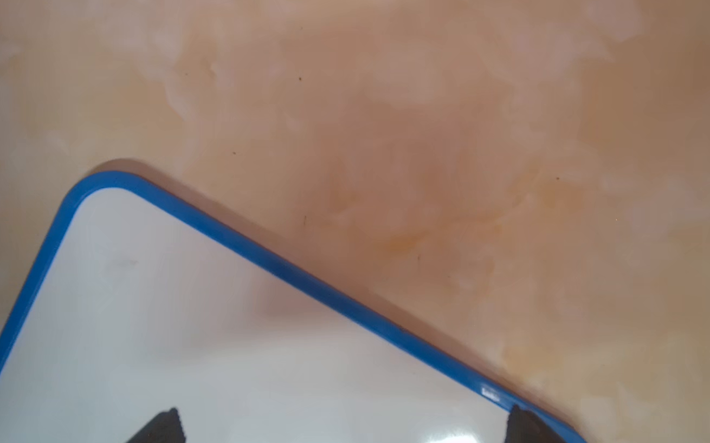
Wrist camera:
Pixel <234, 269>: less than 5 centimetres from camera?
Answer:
no
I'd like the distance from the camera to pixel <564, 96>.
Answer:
13.2 centimetres, roughly.
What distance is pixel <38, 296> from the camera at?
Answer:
12.5 centimetres.
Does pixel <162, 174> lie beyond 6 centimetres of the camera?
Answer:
yes
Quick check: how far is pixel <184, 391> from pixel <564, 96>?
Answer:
My estimate is 16.7 centimetres.
